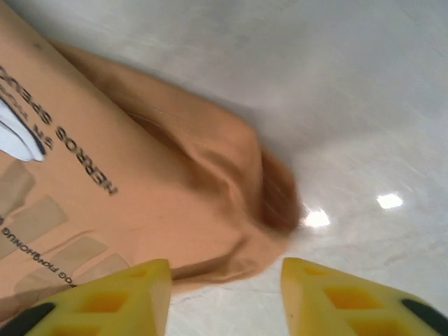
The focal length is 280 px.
[INFO] the shirt located at (x=140, y=182) distance from fingertips: 2.4 inches
